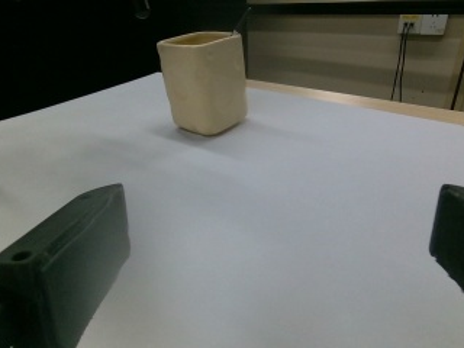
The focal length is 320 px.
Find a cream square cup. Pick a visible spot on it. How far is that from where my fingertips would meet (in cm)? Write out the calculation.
Where the fingertips would meet: at (275, 197), depth: about 11.2 cm
Cream square cup: at (200, 55), depth: about 33.3 cm
Ahead = object depth - fingertip depth = 33.3 - 11.2 = 22.1 cm
Right of the fingertips: about -6.1 cm
Down from the fingertips: about -13.4 cm
Distance = sqrt(ahead^2 + right^2 + down^2) = sqrt(22.1^2 + (-6.1)^2 + (-13.4)^2) = 26.6 cm
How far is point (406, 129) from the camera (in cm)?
36.1
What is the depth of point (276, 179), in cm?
29.9
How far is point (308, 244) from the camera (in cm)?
22.3
